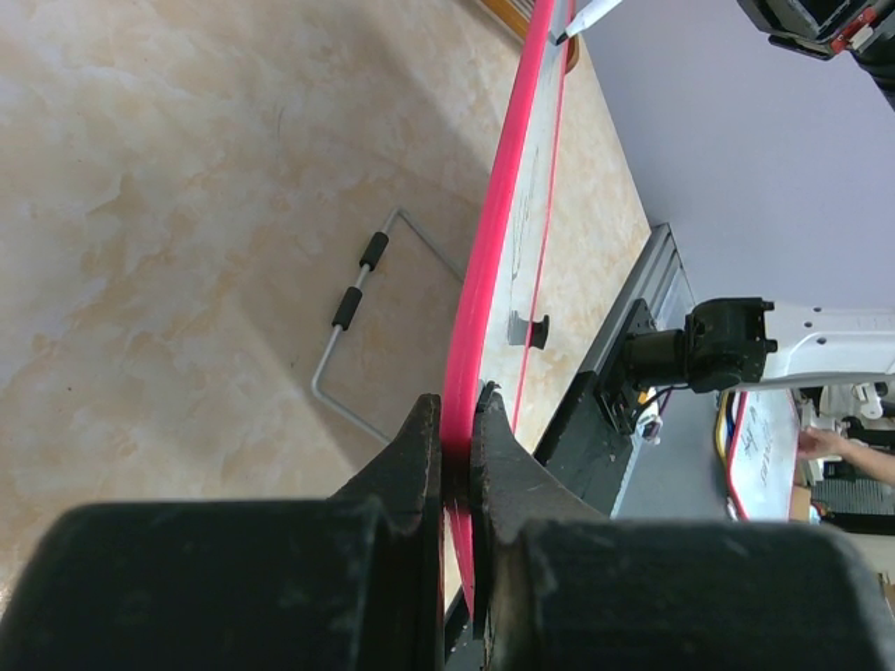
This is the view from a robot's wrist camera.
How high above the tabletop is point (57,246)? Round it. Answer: 0 in
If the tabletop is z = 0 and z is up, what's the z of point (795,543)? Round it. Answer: 10 in
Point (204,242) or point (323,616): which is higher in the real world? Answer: point (323,616)
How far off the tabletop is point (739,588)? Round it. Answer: 10 in
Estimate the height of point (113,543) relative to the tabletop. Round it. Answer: 8 in
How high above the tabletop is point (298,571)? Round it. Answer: 9 in
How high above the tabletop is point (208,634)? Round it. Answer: 8 in
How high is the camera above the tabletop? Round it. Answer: 10 in
